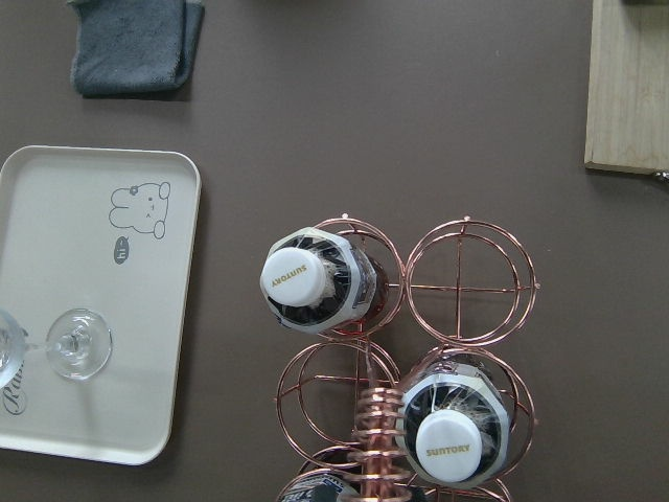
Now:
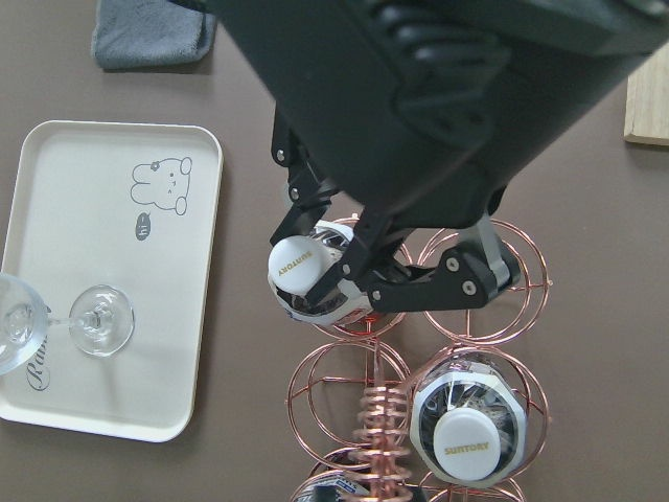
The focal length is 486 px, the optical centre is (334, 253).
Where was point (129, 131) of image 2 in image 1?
[108, 156]
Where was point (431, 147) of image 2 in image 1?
moved
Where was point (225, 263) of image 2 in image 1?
[203, 285]
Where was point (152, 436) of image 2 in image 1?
[130, 459]
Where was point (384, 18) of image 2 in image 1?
moved
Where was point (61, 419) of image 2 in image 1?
[37, 444]
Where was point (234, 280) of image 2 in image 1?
[212, 303]
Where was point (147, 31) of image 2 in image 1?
[127, 59]
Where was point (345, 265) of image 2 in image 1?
moved
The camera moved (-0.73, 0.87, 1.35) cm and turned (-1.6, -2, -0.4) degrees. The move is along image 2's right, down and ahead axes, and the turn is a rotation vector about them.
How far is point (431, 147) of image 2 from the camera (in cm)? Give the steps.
In image 1: it moved, so can't triangulate
Depth by eye: about 10.2 cm
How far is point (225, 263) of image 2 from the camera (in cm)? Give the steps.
In image 1: (203, 285)
Lens distortion: small
Corrected for the turn = (203, 285) rotated by (1.6, 2, 0.4) degrees = (221, 270)
Shift in y = 270 - 263 = 7 px, too small to triangulate
Depth by eye: about 47.8 cm
